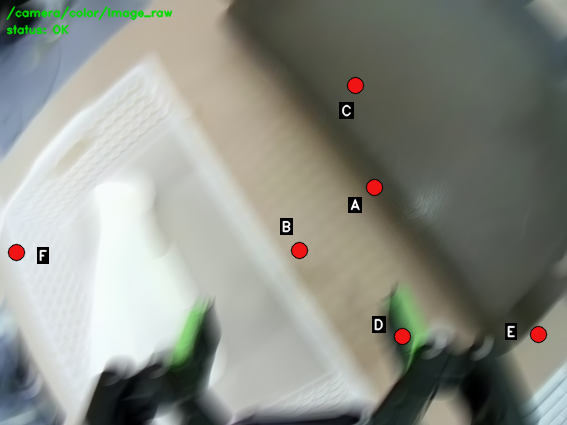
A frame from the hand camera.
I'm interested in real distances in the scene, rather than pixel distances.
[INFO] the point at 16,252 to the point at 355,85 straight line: 0.339 metres
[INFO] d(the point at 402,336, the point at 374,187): 0.129 metres
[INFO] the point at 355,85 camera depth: 0.253 metres
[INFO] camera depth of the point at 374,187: 0.219 metres
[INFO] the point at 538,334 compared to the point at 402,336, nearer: The point at 402,336
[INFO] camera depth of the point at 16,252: 0.219 metres
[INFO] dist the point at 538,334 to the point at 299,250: 0.233 metres
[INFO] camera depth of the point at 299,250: 0.250 metres
